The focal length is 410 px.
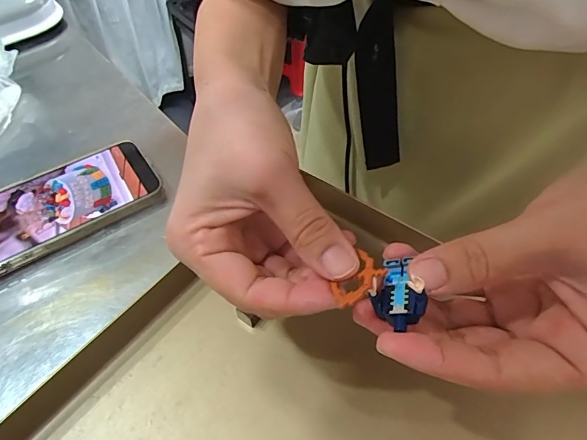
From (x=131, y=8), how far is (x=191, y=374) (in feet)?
4.508

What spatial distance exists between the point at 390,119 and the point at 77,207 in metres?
0.272

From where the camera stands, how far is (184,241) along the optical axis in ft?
0.557

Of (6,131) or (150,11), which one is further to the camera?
(150,11)

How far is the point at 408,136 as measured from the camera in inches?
14.88

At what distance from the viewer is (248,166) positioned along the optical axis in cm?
16.5

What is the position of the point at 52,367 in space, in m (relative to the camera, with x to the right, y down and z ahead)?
(-0.156, 0.096, 0.253)

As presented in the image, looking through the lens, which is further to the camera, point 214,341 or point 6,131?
point 6,131

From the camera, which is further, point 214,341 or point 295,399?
point 214,341

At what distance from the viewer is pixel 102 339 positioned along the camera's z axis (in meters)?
0.224

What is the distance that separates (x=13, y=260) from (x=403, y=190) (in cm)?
35.7

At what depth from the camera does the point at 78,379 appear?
21.9cm

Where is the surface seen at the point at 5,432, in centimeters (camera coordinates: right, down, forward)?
(-14.5, 10.7, 19.5)

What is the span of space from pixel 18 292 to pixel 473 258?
28.7 cm

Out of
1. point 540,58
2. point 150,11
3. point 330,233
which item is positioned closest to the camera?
point 330,233

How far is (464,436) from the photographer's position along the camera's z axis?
0.708ft

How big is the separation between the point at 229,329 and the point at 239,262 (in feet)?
0.324

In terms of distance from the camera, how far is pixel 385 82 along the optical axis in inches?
13.11

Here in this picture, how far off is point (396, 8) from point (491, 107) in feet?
0.355

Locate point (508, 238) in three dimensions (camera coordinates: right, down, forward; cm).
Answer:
(7.6, 0.6, 14.9)

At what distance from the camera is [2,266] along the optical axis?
273 mm

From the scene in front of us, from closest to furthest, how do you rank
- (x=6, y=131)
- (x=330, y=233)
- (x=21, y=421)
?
(x=330, y=233) < (x=21, y=421) < (x=6, y=131)

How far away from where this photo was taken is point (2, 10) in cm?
45.3
